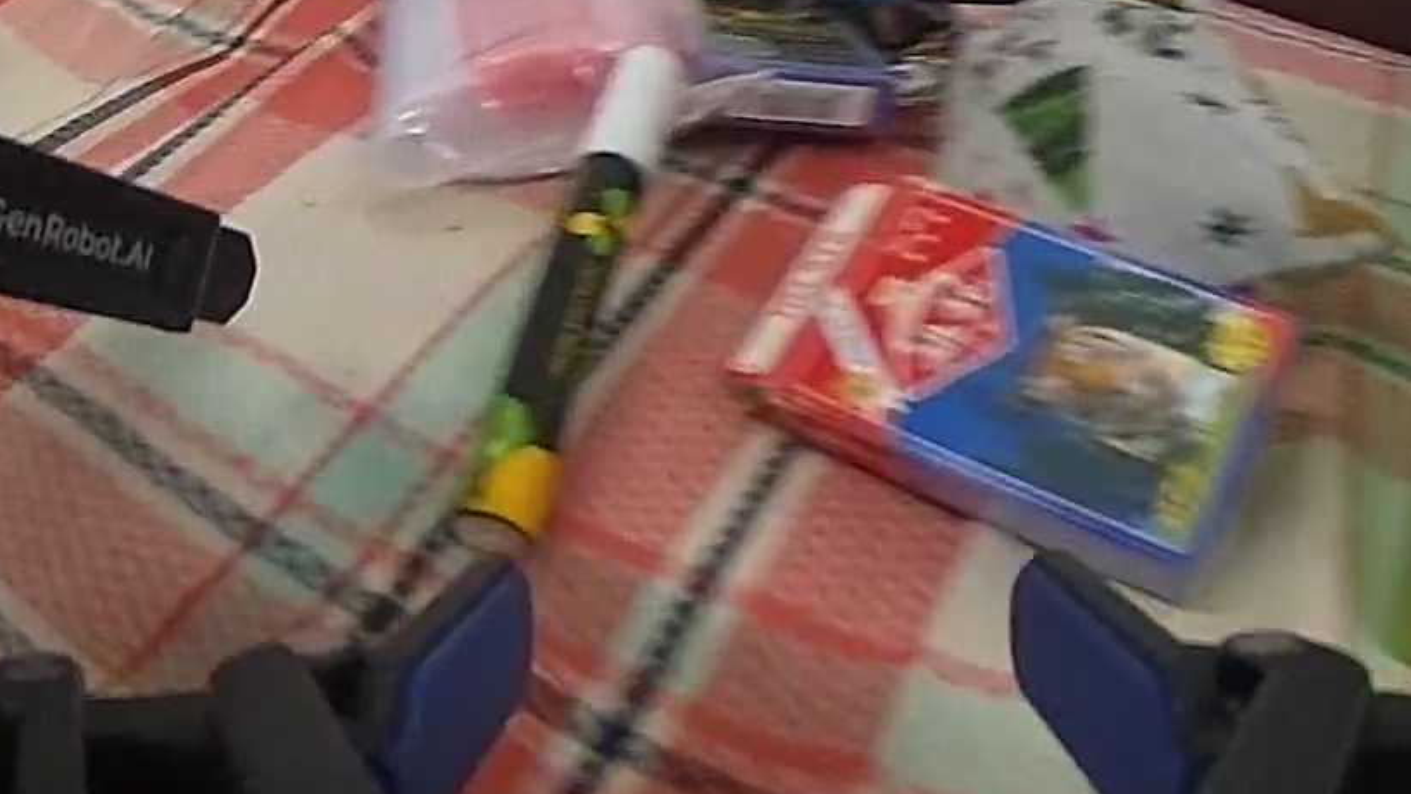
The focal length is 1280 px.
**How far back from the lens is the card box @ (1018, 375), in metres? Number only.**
0.234

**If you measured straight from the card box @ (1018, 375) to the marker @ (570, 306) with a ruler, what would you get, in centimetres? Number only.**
8.9

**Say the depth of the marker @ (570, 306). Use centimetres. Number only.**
25.2

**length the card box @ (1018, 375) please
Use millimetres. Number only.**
96

